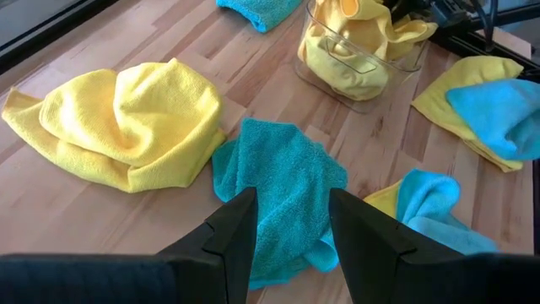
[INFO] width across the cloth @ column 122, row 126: 20.6 centimetres
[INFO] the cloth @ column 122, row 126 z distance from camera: 29.6 centimetres
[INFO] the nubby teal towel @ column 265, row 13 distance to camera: 46.1 centimetres
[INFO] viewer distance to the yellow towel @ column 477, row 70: 49.4 centimetres
